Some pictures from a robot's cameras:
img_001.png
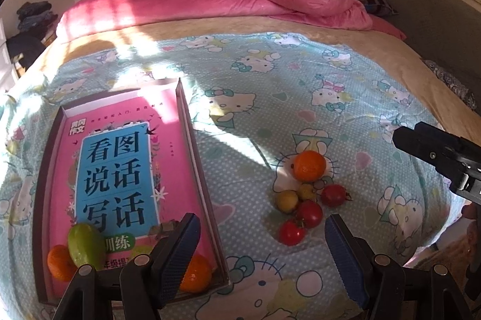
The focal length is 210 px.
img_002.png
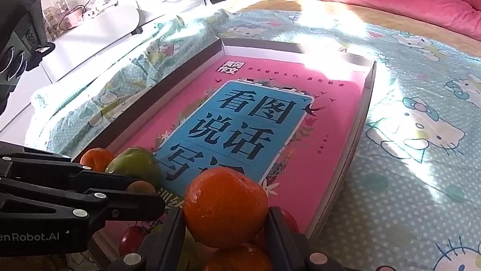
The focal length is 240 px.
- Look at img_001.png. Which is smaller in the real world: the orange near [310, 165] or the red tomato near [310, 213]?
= red tomato
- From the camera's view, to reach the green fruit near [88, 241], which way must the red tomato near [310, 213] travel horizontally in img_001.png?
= left
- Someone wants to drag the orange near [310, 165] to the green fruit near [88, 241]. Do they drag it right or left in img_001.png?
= left
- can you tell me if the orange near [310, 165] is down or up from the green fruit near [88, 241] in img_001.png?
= up
